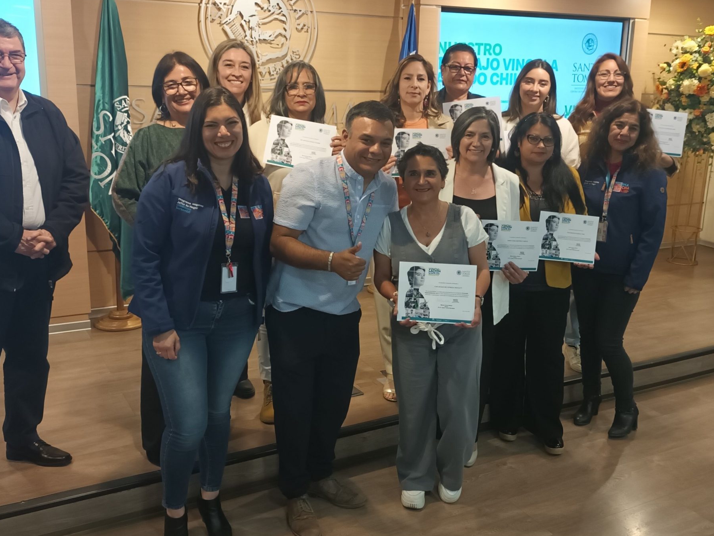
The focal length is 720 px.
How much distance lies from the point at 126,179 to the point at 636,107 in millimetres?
2202

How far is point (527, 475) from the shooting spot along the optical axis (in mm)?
3210

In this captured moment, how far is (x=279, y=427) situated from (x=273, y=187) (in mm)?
950

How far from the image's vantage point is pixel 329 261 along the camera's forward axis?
7.86ft

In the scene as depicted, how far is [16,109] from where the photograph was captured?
2.62 metres

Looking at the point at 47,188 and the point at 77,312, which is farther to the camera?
the point at 77,312

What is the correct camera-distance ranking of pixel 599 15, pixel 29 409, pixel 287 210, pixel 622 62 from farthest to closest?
pixel 599 15
pixel 622 62
pixel 29 409
pixel 287 210

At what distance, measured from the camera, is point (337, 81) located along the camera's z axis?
527 centimetres

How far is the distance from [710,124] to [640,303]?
1705 millimetres

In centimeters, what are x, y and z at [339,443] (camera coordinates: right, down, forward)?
(-8, 79, 323)

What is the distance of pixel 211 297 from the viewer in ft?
7.54

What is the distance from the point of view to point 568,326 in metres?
4.31

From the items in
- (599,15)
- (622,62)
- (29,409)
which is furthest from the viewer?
(599,15)

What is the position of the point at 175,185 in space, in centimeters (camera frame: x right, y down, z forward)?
(-56, -25, 222)

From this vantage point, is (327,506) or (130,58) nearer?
(327,506)

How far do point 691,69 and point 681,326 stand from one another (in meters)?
2.32

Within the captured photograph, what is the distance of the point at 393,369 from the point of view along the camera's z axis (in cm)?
282

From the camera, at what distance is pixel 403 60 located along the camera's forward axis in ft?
10.9

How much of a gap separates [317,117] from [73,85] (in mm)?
1941

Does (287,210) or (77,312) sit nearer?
(287,210)

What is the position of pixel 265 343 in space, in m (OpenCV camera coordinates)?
(-0.42, 0.34, 3.29)

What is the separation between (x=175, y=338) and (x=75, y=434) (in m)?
1.30

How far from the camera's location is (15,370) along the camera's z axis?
285cm
